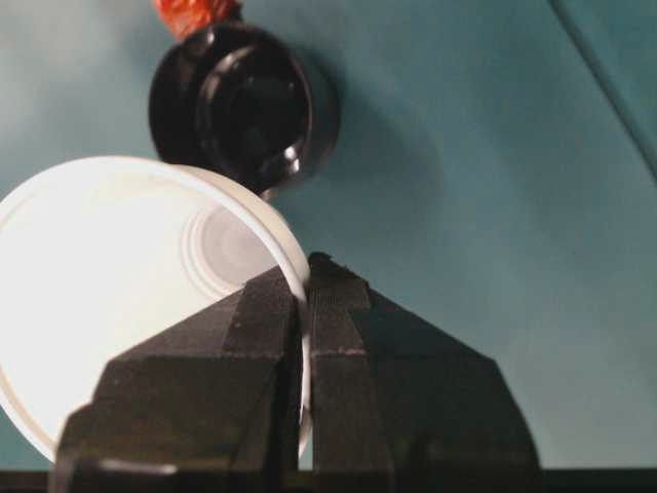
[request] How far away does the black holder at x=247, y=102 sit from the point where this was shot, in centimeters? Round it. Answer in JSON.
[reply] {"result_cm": 32}
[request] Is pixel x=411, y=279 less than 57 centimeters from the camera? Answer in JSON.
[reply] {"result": true}
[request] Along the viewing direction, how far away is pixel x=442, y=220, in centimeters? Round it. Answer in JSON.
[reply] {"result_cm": 32}
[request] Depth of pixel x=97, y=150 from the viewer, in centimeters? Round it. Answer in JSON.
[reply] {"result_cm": 35}
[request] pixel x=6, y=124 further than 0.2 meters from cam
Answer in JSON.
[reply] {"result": true}
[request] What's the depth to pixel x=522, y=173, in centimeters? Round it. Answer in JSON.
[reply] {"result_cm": 31}
